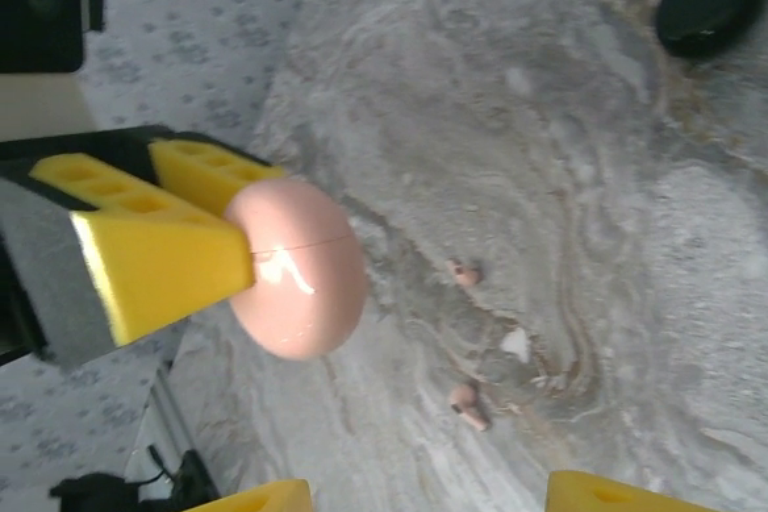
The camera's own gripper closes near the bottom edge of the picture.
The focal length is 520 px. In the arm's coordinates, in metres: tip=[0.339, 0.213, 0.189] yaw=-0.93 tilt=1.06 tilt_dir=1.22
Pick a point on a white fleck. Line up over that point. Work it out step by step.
White fleck: pixel (516, 342)
Where the gripper would land: (724, 493)
Offset right in the picture ~ -0.097 m
Offset up in the picture ~ 0.085 m
Picture right, in the arm's axes = (cos(yaw), sin(yaw)) = (cos(-0.93), sin(-0.93)) = (0.598, -0.802)
Picture up, in the arm's axes = (-sin(yaw), cos(yaw)) = (0.802, 0.598)
Move = offset right * picture right + offset up * picture up = -0.097 * (0.598, -0.802) + 0.085 * (0.802, 0.598) = (0.010, 0.129) m
Goal = tip + move = (0.339, 0.213) + (0.010, 0.129) = (0.349, 0.342) m
Distance to move = sqrt(0.010**2 + 0.129**2) = 0.129 m
Lined up before moving (within 0.02 m)? 0.129 >= 0.02, so no
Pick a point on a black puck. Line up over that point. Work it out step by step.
Black puck: pixel (710, 13)
Where the gripper would land: (724, 493)
Offset right in the picture ~ 0.043 m, after correcting for the viewing angle (in raw pixels, the point is left of the landing spot)
Offset up in the picture ~ 0.209 m
Picture right, in the arm's axes = (cos(yaw), sin(yaw)) = (cos(-0.93), sin(-0.93)) = (0.598, -0.802)
Picture up, in the arm's axes = (-sin(yaw), cos(yaw)) = (0.802, 0.598)
Move = offset right * picture right + offset up * picture up = 0.043 * (0.598, -0.802) + 0.209 * (0.802, 0.598) = (0.193, 0.090) m
Goal = tip + move = (0.339, 0.213) + (0.193, 0.090) = (0.532, 0.303) m
Distance to move = sqrt(0.193**2 + 0.090**2) = 0.213 m
Lined up before moving (within 0.02 m)? 0.213 >= 0.02, so no
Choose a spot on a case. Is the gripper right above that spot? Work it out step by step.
Case: pixel (300, 287)
Where the gripper would land: (724, 493)
Offset right in the picture ~ -0.032 m
Offset up in the picture ~ 0.048 m
Picture right, in the arm's axes = (cos(yaw), sin(yaw)) = (cos(-0.93), sin(-0.93)) = (0.598, -0.802)
Picture up, in the arm's axes = (-sin(yaw), cos(yaw)) = (0.802, 0.598)
Move = offset right * picture right + offset up * picture up = -0.032 * (0.598, -0.802) + 0.048 * (0.802, 0.598) = (0.019, 0.054) m
Goal = tip + move = (0.339, 0.213) + (0.019, 0.054) = (0.358, 0.267) m
Distance to move = sqrt(0.019**2 + 0.054**2) = 0.057 m
Lined up (within 0.02 m)? 0.057 >= 0.02, so no
